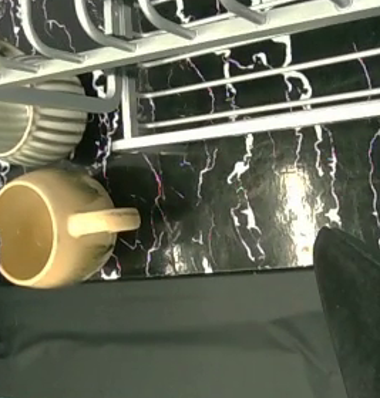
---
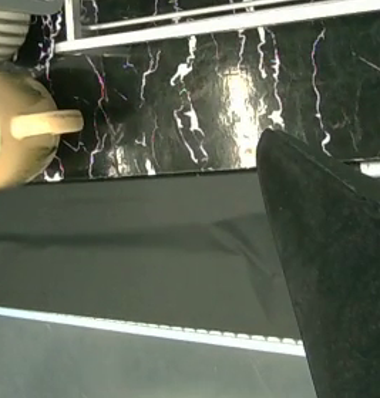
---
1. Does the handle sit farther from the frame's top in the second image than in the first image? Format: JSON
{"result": "no"}
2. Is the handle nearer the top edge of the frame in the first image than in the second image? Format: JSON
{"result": "no"}
